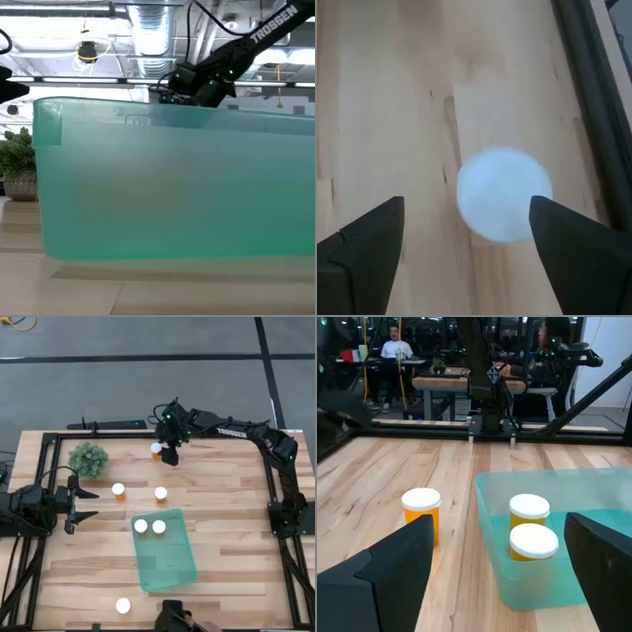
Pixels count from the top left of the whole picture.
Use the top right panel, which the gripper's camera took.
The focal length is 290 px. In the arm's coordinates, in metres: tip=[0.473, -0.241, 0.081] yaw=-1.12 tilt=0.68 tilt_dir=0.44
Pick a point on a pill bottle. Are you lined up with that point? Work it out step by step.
Pill bottle: pixel (503, 193)
Where the gripper would land if lowered vertically: (463, 214)
Offset right in the image ≈ 0.018 m
Offset up in the image ≈ 0.010 m
Image right, in the arm's axes = (cos(yaw), sin(yaw)) = (cos(-1.12), sin(-1.12)) = (0.436, -0.900)
Image up, in the arm's axes = (-sin(yaw), cos(yaw)) = (0.900, 0.436)
Move = offset right * image right + offset up * image up = 0.018 * (0.436, -0.900) + 0.010 * (0.900, 0.436) = (0.017, -0.012) m
Target = tip + move = (0.473, -0.241) + (0.017, -0.012) = (0.490, -0.253) m
Distance to move = sqrt(0.017^2 + (-0.012)^2) = 0.021 m
Lined up (within 0.02 m)? 0.021 >= 0.02, so no
